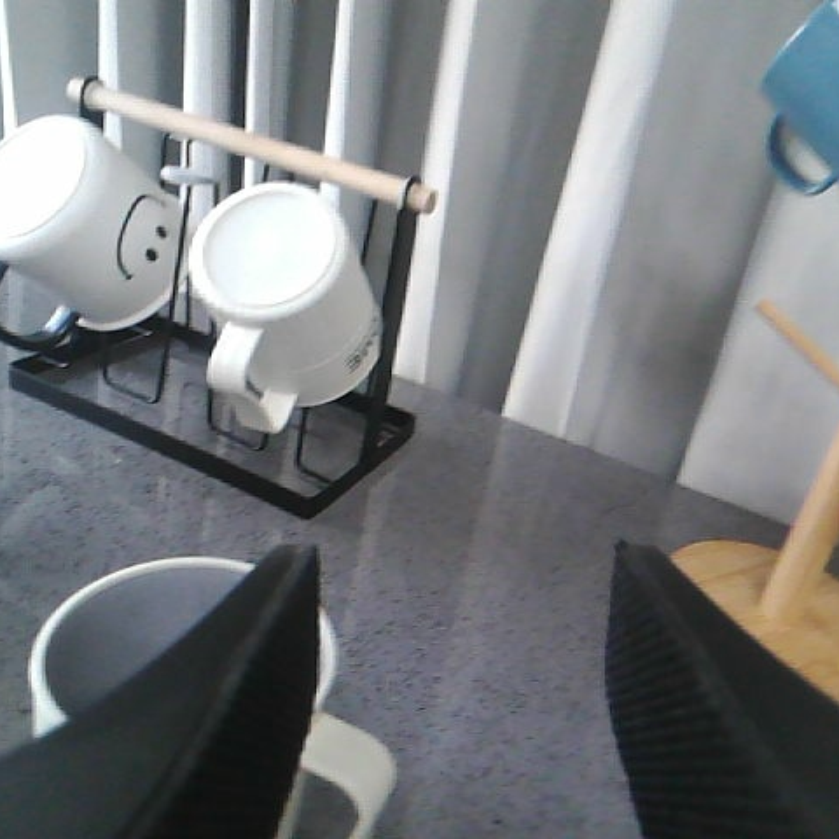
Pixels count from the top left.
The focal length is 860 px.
The cup @ <280, 278> sits on which side of the fingers, left or right? Tell me briefly.
Left, no doubt.

how far in front of the tool tip is the cup @ <280, 278>, along the approach
Tell me briefly.
Something like 30 centimeters.

